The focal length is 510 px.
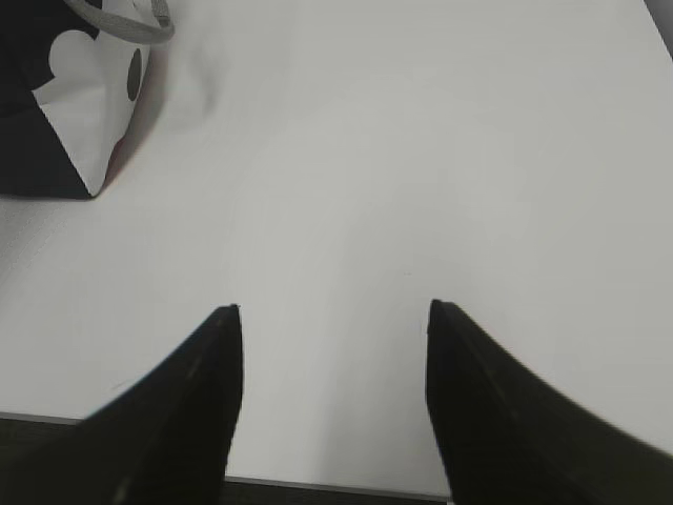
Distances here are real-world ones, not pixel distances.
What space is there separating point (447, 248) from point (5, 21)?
0.339 m

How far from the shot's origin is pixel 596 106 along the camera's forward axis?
505 mm

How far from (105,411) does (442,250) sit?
34.9 centimetres

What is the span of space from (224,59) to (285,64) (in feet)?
0.218

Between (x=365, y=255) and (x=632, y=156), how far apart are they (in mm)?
263

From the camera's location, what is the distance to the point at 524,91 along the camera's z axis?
521 millimetres

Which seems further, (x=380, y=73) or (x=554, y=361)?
(x=380, y=73)

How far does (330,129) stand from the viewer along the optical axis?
49.1cm

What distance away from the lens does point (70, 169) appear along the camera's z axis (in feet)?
1.336

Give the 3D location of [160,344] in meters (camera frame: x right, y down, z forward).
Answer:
(-0.125, 0.078, 0.363)

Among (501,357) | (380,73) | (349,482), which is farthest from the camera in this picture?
(380,73)

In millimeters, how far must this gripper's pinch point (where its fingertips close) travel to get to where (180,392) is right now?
46

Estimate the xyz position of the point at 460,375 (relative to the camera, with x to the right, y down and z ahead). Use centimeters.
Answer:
(2.2, 2.6, 9.6)

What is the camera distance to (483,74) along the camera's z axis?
0.538m

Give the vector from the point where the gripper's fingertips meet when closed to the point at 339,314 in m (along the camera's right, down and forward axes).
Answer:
(0.001, 0.033, 0.254)

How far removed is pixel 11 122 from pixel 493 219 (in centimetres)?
37.0

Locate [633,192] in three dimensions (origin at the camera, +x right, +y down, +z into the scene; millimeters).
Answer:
(250, -35, 441)

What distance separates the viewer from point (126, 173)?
0.460 m

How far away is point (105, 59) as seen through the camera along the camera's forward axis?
0.405 m

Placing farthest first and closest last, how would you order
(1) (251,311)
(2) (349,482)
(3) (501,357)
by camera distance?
(1) (251,311), (2) (349,482), (3) (501,357)

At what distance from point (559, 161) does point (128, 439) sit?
18.19 inches

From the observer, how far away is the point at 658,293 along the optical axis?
1.256 ft

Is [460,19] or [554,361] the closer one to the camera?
[554,361]

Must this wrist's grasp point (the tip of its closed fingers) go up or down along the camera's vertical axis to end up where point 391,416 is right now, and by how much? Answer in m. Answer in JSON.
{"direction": "down", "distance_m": 0.092}

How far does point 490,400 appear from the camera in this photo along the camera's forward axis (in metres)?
0.081

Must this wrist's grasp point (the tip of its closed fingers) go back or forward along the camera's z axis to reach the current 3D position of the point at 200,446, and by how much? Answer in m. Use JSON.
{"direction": "back", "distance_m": 0.033}
